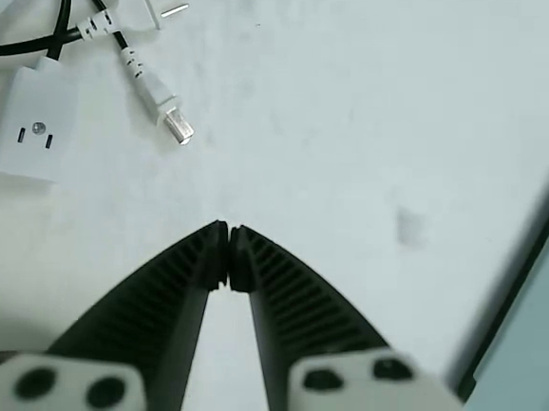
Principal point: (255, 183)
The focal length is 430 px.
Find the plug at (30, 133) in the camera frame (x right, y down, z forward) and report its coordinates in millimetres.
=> (-99, -22, 188)
